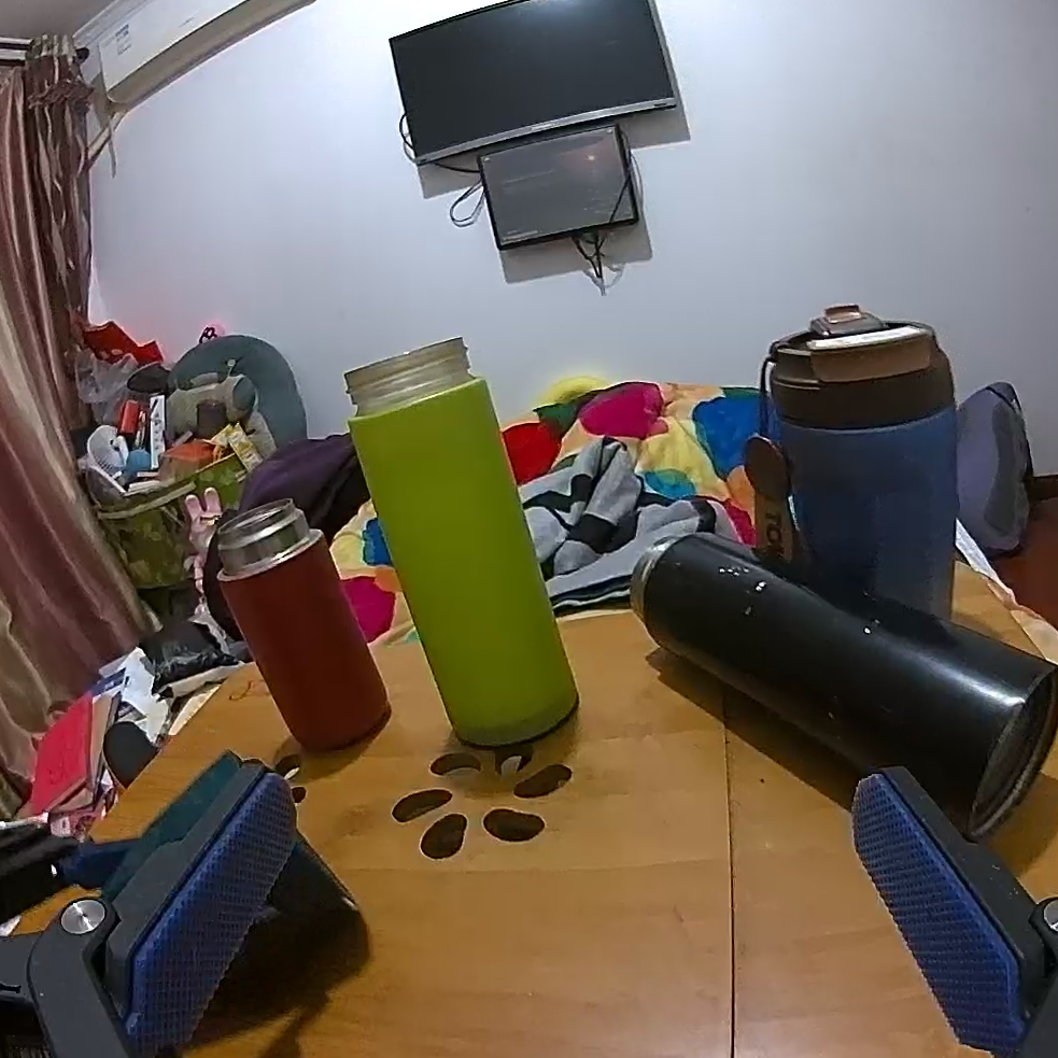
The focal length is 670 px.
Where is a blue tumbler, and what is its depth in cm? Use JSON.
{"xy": [861, 391], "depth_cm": 23.0}
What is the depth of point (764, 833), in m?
0.223
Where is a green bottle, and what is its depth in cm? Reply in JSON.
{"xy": [424, 425], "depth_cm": 25.2}
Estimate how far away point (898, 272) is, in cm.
158.8
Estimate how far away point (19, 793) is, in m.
1.350
